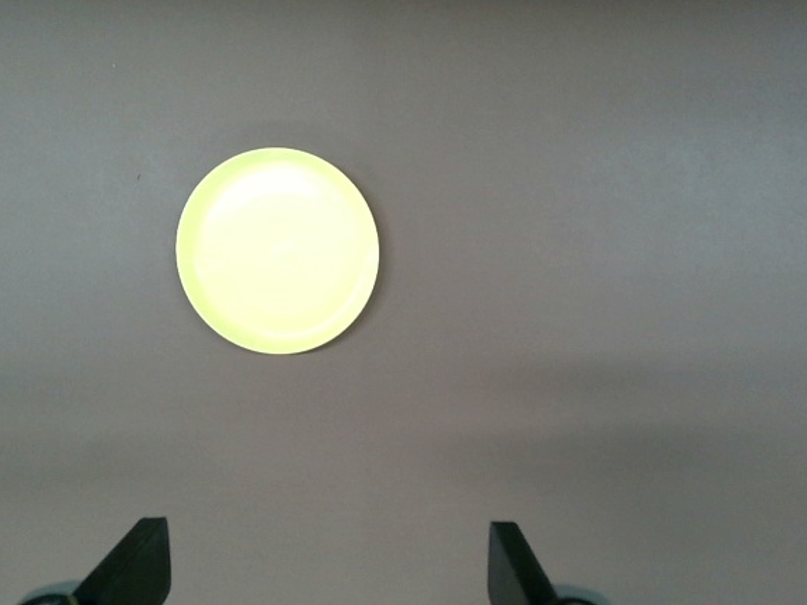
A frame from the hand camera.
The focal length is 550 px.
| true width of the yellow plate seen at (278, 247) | 18.5 cm |
